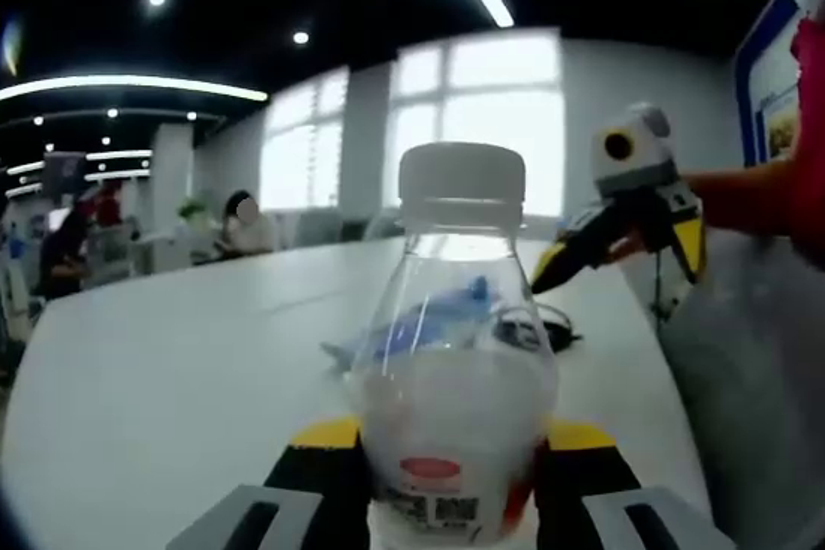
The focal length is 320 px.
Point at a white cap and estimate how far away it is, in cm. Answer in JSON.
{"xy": [454, 182], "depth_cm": 7.3}
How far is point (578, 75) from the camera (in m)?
2.080
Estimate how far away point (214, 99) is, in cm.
333.3
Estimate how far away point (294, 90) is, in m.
3.382
